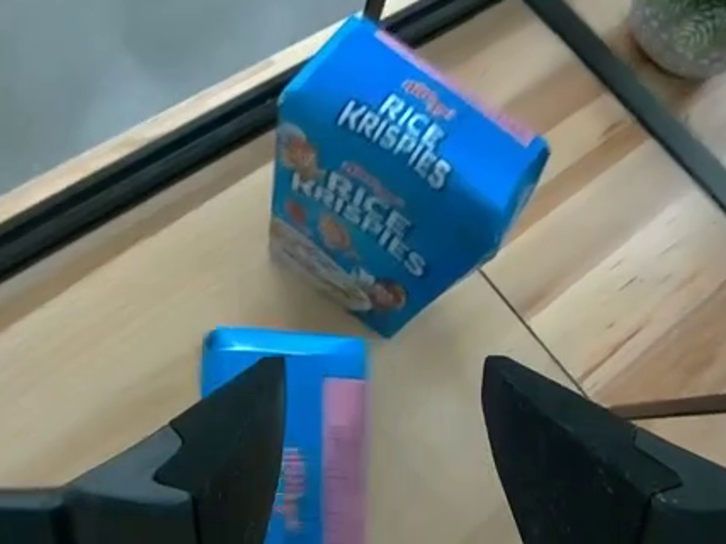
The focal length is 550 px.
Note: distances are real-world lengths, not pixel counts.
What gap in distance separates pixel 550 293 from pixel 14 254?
0.298 metres

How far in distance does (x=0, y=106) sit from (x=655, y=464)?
4.886ft

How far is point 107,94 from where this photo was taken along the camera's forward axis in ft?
4.188

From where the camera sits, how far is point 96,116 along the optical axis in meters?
1.257

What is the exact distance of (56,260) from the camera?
0.911 feet

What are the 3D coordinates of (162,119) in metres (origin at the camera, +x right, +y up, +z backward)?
(-0.118, 0.090, -0.322)

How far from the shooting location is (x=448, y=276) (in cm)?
18.4

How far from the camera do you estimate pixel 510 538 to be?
0.287m

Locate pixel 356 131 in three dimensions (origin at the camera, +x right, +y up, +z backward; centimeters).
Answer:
(-0.2, 3.9, -15.4)

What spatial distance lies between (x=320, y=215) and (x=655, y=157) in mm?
293

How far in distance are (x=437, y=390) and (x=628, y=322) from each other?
155 millimetres

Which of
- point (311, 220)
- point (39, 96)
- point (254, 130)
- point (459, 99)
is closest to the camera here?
point (459, 99)

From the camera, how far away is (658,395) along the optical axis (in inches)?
13.09

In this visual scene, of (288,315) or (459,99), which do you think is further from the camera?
(288,315)

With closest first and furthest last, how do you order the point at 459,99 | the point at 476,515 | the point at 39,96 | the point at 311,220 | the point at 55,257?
the point at 459,99 < the point at 311,220 < the point at 476,515 < the point at 55,257 < the point at 39,96

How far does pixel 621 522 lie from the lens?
0.064 meters

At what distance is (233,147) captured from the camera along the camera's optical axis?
0.316 meters

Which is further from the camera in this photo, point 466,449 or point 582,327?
point 582,327

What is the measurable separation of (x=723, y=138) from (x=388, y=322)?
1.052 feet

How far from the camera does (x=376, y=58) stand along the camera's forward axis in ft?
0.519

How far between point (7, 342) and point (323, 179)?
0.158 meters

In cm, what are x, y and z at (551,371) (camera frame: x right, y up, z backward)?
(9.3, -5.0, -27.5)

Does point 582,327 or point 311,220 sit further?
point 582,327
